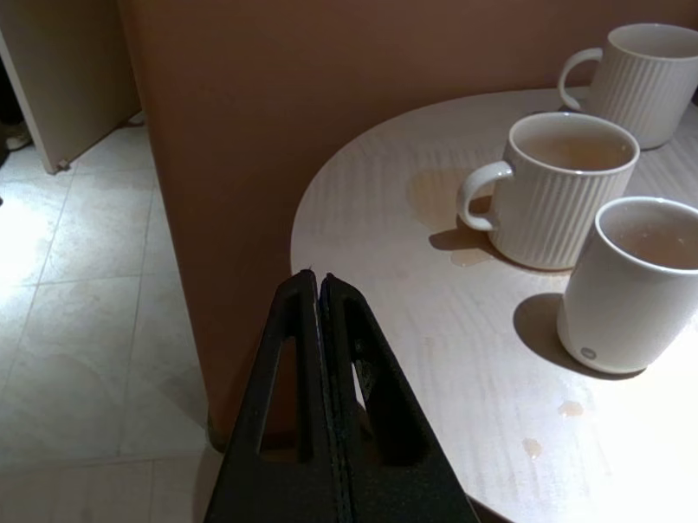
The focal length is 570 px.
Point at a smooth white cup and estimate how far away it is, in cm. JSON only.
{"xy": [653, 59], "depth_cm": 53.7}
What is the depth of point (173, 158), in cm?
76.7
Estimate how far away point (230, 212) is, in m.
0.835
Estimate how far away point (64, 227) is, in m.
1.835
